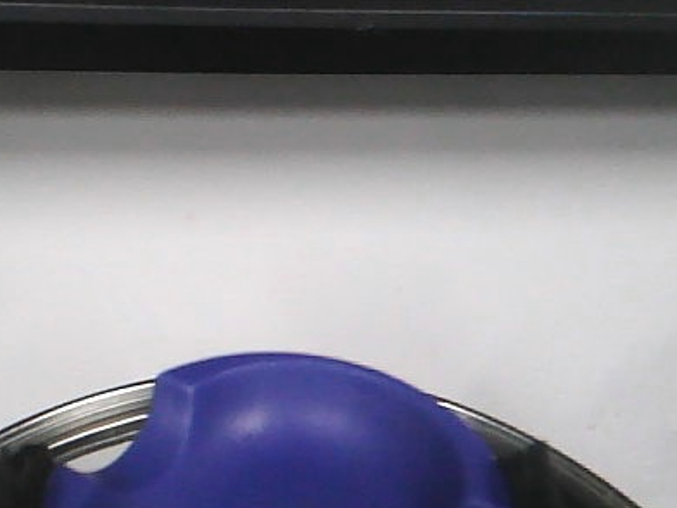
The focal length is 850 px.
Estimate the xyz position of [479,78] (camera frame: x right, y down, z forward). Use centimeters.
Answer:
(6.2, -7.8, 38.5)

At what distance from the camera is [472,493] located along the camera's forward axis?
10.9cm

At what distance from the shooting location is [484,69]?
31.6 cm

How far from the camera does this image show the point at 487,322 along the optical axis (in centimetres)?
43.2

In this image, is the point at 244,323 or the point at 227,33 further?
the point at 244,323

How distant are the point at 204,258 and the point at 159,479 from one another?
10.90 inches

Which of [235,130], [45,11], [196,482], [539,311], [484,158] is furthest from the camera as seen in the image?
[539,311]

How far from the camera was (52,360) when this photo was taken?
0.39 metres

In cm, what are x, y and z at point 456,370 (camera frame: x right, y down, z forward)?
(6.0, 6.0, 43.9)

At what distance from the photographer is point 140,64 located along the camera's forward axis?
11.34 inches

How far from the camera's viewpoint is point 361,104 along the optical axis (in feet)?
1.24

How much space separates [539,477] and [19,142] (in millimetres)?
301

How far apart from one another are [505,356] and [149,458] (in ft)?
1.13

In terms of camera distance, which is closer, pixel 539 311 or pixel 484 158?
pixel 484 158

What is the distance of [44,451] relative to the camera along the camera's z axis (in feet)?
0.34

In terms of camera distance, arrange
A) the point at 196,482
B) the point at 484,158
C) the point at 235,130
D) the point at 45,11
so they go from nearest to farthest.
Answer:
the point at 196,482
the point at 45,11
the point at 235,130
the point at 484,158

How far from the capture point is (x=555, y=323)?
0.44 m

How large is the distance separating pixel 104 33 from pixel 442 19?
11.6 cm

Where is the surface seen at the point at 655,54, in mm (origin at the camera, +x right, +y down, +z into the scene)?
(116, -73, 325)

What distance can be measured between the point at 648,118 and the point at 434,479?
1.092 ft

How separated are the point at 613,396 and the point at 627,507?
0.31 meters

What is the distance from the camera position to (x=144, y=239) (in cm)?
37.8

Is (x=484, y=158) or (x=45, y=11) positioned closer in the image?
(x=45, y=11)
